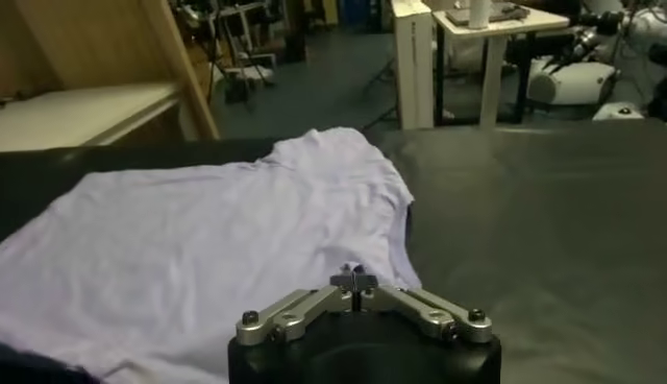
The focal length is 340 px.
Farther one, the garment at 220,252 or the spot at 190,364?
The farther one is the garment at 220,252.
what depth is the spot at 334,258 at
It's about 0.357 meters away.
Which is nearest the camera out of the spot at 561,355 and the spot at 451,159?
The spot at 561,355, I think.
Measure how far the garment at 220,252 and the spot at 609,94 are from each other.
Close to 2.927 meters.
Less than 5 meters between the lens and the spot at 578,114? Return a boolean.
True
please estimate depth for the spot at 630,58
Depth: 2.893 meters.
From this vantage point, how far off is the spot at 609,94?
It's about 2.353 meters away.
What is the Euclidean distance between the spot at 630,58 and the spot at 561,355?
About 3.765 meters.
